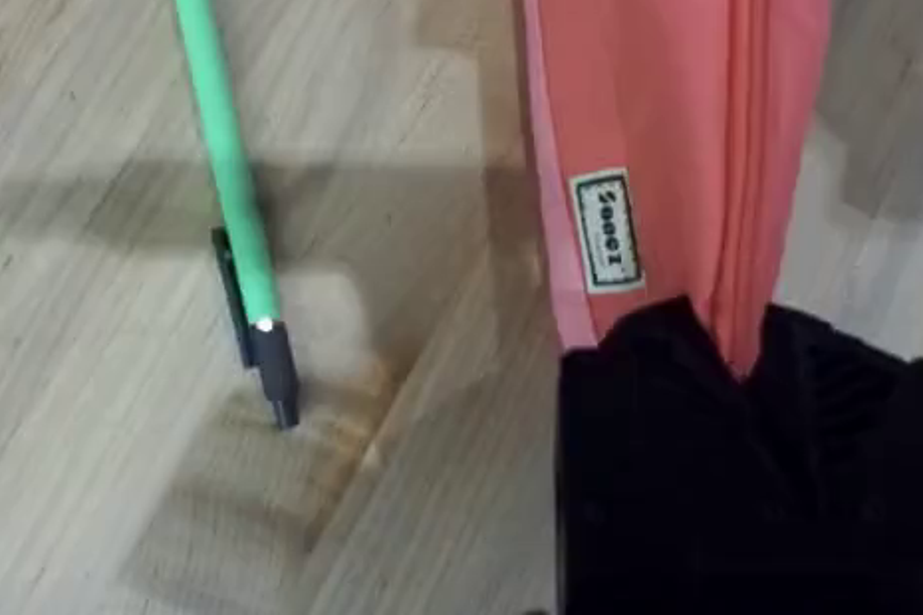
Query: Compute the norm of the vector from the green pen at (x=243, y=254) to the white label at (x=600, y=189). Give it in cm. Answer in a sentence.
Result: The green pen at (x=243, y=254) and the white label at (x=600, y=189) sit about 10.9 centimeters from each other.
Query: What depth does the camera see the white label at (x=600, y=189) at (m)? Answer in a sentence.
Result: The estimated depth of the white label at (x=600, y=189) from the camera is 0.193 meters.
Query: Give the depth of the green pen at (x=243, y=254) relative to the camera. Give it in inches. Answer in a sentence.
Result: The z-distance from the camera to the green pen at (x=243, y=254) is 8.5 inches.
